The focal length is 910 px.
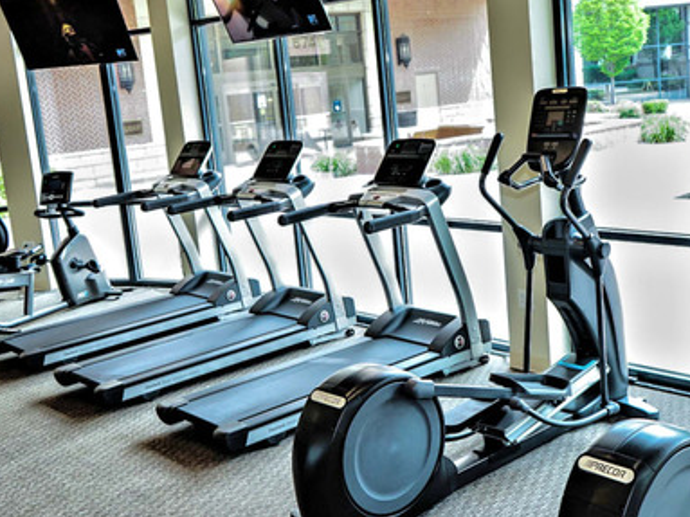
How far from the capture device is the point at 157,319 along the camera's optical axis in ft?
23.0

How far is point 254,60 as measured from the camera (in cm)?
745

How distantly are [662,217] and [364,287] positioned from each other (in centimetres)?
274

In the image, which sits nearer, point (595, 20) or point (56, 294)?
point (595, 20)

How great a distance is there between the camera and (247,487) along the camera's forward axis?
4.36 metres

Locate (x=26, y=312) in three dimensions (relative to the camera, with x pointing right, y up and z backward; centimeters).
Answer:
(-266, -45, -778)

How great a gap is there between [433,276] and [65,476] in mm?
2941

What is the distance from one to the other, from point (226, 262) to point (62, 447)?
3.30 metres

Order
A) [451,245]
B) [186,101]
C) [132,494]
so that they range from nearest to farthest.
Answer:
[132,494] → [451,245] → [186,101]

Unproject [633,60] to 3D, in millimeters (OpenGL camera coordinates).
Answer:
(1592, 1095, -4894)

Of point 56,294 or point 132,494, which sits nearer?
point 132,494

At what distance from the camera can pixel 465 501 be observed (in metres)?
3.96

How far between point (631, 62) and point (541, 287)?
141cm

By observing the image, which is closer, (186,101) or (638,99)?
(638,99)

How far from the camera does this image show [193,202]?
6494 millimetres

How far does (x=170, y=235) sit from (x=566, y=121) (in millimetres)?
5165

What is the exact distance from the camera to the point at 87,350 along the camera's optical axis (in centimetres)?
658

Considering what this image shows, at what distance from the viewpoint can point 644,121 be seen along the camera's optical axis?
4952 millimetres

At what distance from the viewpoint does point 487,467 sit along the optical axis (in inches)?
164

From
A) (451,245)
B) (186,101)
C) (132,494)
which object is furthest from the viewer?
(186,101)

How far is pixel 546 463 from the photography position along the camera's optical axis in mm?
4248

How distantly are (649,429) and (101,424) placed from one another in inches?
138

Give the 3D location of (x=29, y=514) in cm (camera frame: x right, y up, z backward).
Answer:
(-145, -118, -432)
